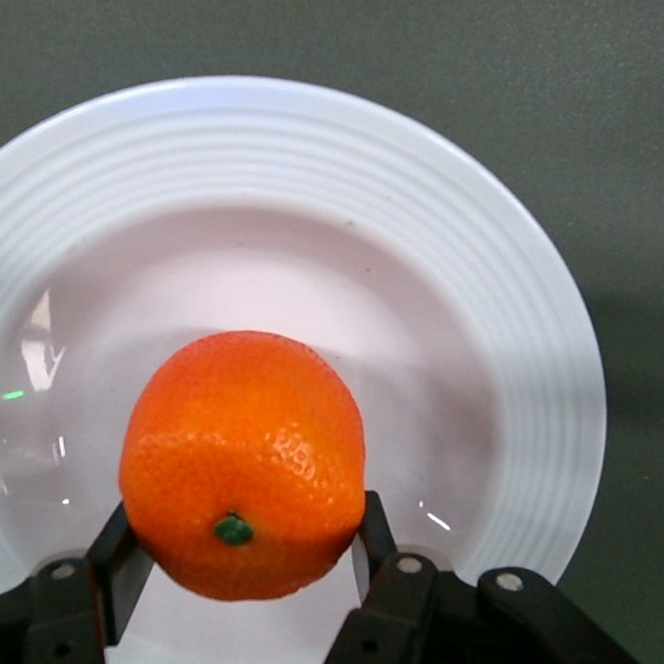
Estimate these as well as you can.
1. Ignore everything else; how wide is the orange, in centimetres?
6
